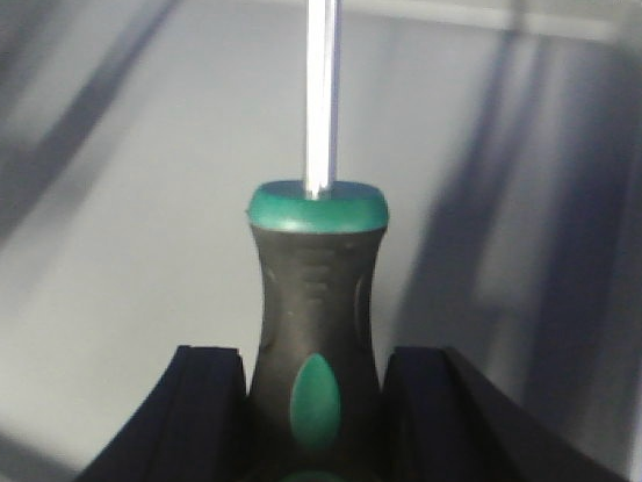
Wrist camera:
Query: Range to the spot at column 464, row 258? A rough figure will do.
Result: 0.20 meters
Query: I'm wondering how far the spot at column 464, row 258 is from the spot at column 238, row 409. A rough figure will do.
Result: 0.12 meters
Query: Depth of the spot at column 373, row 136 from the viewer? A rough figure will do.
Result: 0.23 meters
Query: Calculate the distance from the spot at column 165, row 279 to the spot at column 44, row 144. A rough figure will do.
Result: 0.10 meters
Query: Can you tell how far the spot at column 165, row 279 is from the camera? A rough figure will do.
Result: 0.22 meters
